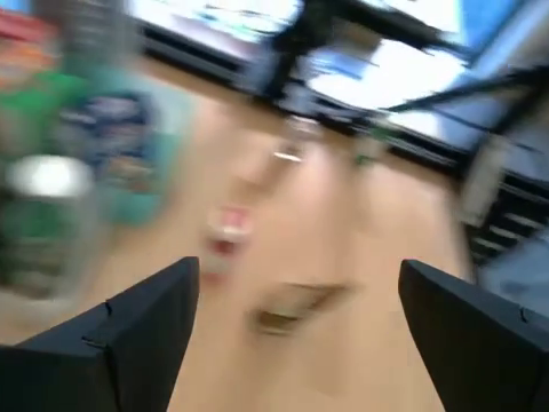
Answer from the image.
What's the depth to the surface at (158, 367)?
76 mm

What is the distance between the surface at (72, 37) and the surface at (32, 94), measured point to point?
178 mm

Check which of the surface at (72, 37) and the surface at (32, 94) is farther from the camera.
The surface at (72, 37)

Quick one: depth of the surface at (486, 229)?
754 mm

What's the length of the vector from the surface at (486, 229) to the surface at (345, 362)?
508 mm

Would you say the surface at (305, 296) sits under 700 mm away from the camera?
Yep

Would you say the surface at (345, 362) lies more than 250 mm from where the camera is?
Yep

